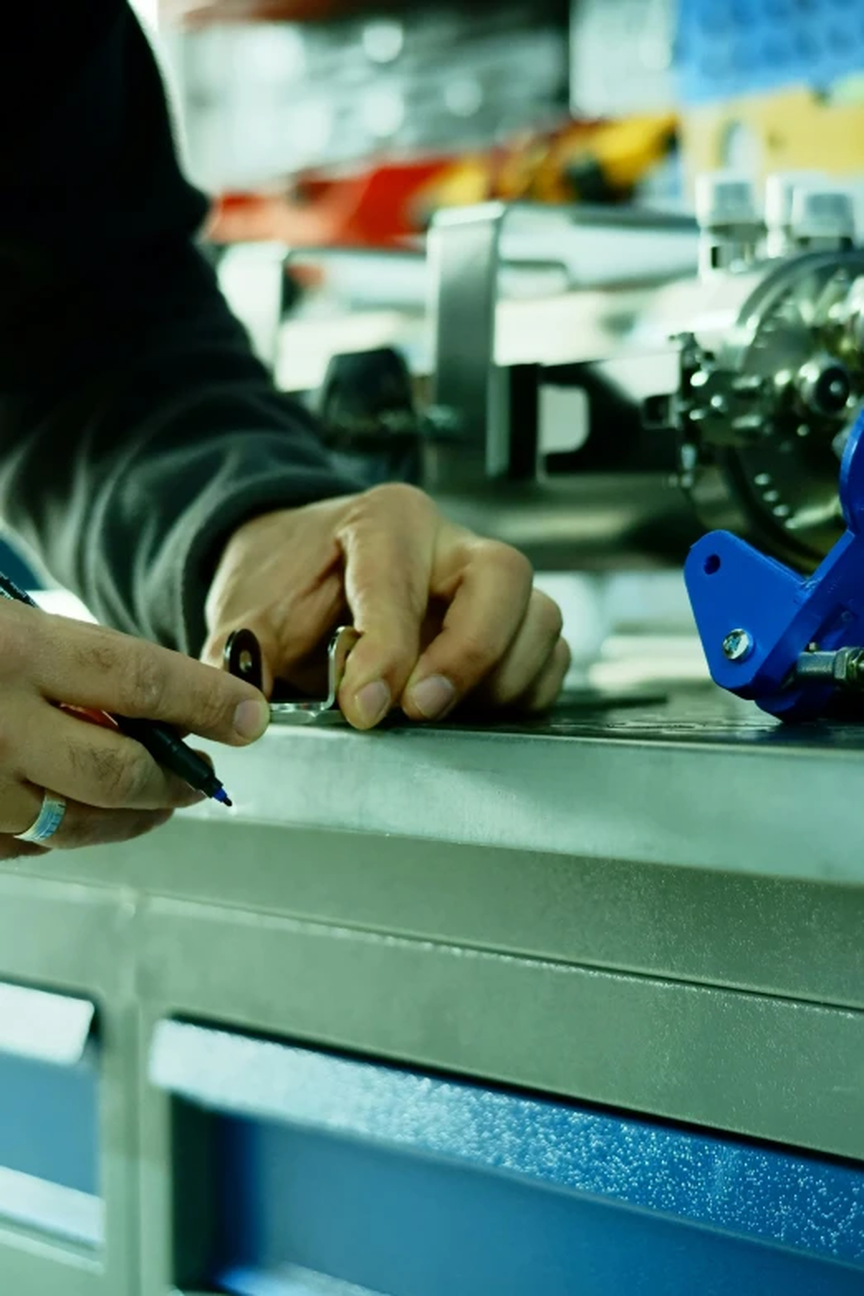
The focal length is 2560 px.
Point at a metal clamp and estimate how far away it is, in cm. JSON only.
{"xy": [300, 707], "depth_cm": 85.8}
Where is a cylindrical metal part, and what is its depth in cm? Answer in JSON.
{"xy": [727, 220], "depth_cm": 107.6}
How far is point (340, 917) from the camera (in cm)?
86.7
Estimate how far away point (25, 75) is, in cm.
110.9
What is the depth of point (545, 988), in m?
0.81
